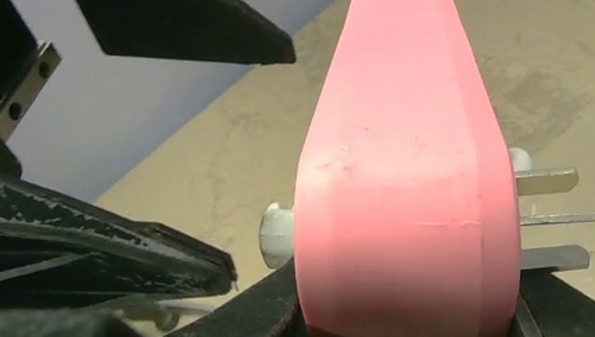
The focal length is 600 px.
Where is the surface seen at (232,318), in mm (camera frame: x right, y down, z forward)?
(-8, 20, 87)

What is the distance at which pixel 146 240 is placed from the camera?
6.49 inches

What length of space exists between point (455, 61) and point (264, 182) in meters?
0.478

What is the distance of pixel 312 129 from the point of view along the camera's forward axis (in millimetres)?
91

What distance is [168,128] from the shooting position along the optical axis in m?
0.741

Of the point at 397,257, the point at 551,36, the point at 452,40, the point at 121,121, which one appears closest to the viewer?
the point at 397,257

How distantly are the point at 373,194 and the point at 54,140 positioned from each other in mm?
667

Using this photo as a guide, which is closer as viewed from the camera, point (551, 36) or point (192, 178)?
point (551, 36)

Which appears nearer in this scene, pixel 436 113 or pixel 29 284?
pixel 436 113

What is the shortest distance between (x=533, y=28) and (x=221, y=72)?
0.375 meters

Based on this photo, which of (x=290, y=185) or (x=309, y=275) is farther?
(x=290, y=185)

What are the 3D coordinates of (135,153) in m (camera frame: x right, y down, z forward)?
(-0.179, -0.019, 0.735)

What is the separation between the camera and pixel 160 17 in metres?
0.220

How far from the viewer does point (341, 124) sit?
3.55 inches

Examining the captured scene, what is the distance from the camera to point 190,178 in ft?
2.129

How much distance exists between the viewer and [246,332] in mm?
83

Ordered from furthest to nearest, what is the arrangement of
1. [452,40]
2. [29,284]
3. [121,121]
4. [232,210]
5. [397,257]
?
1. [121,121]
2. [232,210]
3. [29,284]
4. [452,40]
5. [397,257]

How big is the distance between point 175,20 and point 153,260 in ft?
0.308

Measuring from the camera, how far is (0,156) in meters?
0.206

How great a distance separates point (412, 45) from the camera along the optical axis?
116 mm

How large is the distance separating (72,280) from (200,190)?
0.462m

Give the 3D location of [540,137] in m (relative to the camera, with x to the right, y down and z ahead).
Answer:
(0.184, -0.022, 0.436)
